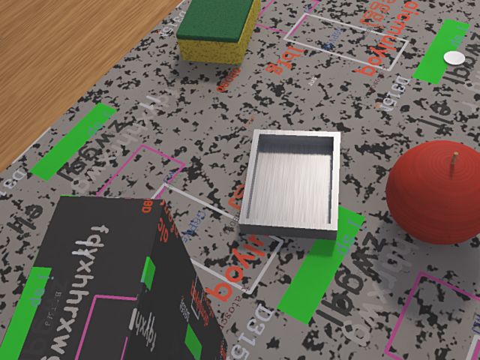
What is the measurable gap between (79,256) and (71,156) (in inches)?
12.09

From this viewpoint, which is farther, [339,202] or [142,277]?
[339,202]

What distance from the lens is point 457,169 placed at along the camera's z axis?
0.32 m

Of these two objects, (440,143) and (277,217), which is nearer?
(440,143)

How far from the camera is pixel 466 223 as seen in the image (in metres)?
0.32

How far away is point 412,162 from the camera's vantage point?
13.03 inches

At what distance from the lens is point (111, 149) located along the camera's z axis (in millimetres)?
456

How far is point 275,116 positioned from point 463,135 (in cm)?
16.8

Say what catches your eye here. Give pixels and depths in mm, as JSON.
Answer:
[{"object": "coin", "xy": [454, 58], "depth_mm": 473}]

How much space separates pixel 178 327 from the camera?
208mm

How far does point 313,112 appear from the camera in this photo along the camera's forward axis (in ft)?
1.49

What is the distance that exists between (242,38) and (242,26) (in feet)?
0.04

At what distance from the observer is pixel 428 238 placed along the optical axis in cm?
33.2

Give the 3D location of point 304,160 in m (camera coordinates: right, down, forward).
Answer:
(0.057, -0.018, 0.419)

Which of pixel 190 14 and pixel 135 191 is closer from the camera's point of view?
pixel 135 191

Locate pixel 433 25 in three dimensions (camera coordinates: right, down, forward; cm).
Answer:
(20.7, -16.5, 50.8)

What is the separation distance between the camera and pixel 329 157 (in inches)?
16.44
